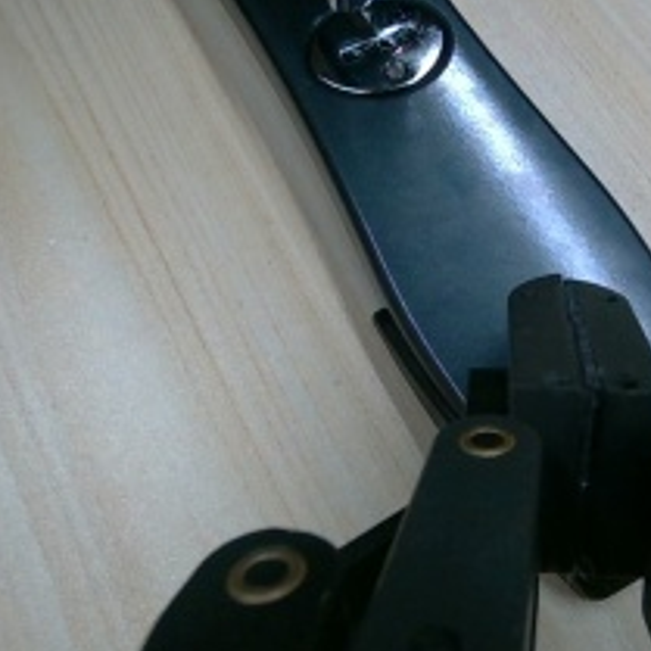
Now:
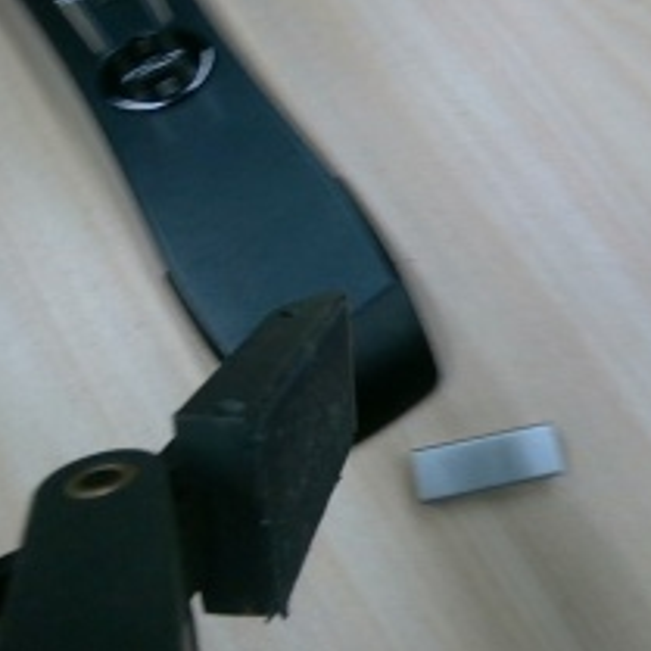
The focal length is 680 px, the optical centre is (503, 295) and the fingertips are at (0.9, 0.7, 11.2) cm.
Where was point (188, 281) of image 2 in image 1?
[414, 319]
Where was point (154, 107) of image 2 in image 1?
[373, 92]
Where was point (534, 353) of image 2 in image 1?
out of view
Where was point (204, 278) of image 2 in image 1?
[436, 320]
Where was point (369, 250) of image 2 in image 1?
out of view
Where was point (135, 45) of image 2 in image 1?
[358, 14]
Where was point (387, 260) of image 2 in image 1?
out of view
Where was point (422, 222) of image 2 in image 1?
out of view
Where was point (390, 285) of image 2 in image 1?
out of view
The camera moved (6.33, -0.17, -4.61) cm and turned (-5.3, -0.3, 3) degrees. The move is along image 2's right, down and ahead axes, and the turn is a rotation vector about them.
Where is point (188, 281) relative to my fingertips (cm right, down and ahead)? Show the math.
In image 1: (414, 319)
Lens distortion: small
Corrected for the turn = (414, 319) rotated by (5.3, 0.3, -3) degrees = (417, 261)
Shift in x = 417 − 188 = 229 px
Pixels from centre = 417 − 503 = -86 px
Depth = (focal length × move right − pixels from centre × move ahead) ÷ shift = (680 × 6.33 − (-86) × (-4.61)) ÷ 229 = (4304.4 − 396.46) ÷ 229 = 3907.94 ÷ 229 = 17.1 cm
Right of the camera = (x − centre x) × depth ÷ focal length = (188 − 503) × 17.1 ÷ 680 = -7.9 cm
Down from the camera = (y − centre y) × depth ÷ focal length = (281 − 295) × 17.1 ÷ 680 = -0.4 cm
From the fingertips = (right, down, depth) − fingertips = (-7.9, -0.4, 17.1) − (0.9, 0.7, 11.2) = (-8.8, -1.1, 5.9) cm
Would the fingertips close on that exact spot? no
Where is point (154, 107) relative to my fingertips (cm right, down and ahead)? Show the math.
In image 1: (373, 92)
Lens distortion: small
Corrected for the turn = (373, 92) rotated by (5.3, 0.3, -3) degrees = (360, 29)
Shift in x = 360 − 154 = 206 px
Pixels from centre = 360 − 503 = -143 px
Depth = (focal length × move right − pixels from centre × move ahead) ÷ shift = (680 × 6.33 − (-143) × (-4.61)) ÷ 206 = (4304.4 − 659.23) ÷ 206 = 3645.17 ÷ 206 = 17.7 cm
Right of the camera = (x − centre x) × depth ÷ focal length = (154 − 503) × 17.7 ÷ 680 = -9.1 cm
Down from the camera = (y − centre y) × depth ÷ focal length = (107 − 295) × 17.7 ÷ 680 = -4.9 cm
From the fingertips = (right, down, depth) − fingertips = (-9.1, -4.9, 17.7) − (0.9, 0.7, 11.2) = (-10.0, -5.6, 6.5) cm
Would the fingertips close on that exact spot? no
